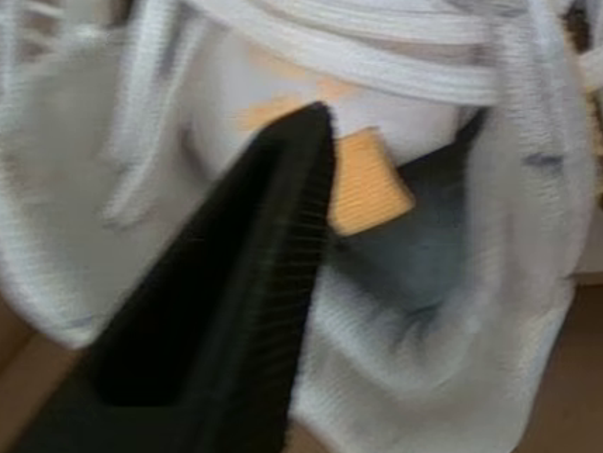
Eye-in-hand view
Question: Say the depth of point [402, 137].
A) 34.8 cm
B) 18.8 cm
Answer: B)

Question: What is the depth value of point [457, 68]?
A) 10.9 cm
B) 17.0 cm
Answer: B)

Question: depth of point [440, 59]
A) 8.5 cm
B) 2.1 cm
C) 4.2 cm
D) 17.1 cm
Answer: D)

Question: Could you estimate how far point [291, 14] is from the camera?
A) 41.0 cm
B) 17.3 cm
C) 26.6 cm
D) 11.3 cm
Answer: B)

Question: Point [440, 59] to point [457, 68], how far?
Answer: 0.4 cm.

